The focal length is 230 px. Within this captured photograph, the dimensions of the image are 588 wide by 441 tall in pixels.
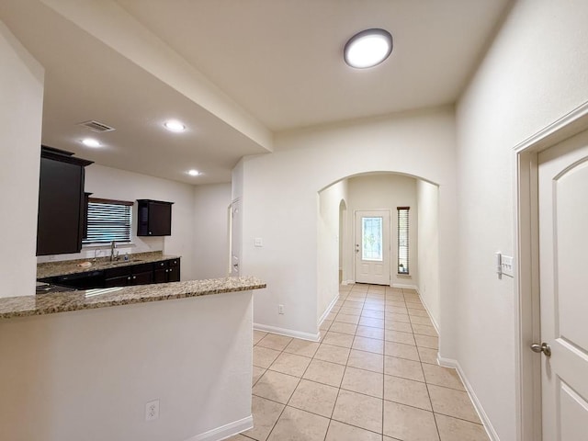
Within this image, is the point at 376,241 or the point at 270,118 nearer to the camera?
the point at 270,118

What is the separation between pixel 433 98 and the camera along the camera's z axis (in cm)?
240

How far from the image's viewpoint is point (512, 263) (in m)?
1.38

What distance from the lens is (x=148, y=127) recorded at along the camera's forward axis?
2539 mm

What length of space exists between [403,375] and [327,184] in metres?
2.26

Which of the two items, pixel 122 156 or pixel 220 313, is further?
pixel 122 156

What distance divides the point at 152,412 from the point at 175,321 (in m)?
0.56

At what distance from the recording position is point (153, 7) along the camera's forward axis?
1.42 m

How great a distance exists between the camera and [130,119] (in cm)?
236

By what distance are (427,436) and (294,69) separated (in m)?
3.01

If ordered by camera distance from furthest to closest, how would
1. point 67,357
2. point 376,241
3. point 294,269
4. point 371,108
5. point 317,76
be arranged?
point 376,241
point 294,269
point 371,108
point 317,76
point 67,357

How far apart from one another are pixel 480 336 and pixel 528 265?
894 millimetres

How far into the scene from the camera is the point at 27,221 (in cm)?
139

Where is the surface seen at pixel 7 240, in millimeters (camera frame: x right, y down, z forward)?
(-1590, 110, 1278)

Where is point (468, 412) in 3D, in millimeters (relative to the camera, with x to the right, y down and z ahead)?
(1405, 1546, 1856)

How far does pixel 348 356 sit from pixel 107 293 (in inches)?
97.6

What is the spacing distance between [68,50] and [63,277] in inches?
119

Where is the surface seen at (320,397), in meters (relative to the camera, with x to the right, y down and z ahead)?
(0.23, 1.55, 2.02)

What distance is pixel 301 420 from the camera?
176 centimetres

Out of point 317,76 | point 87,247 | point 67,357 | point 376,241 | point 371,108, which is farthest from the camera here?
point 376,241

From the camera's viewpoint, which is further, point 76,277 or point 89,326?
point 76,277

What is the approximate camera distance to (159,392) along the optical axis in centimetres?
141

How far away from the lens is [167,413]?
1437 mm
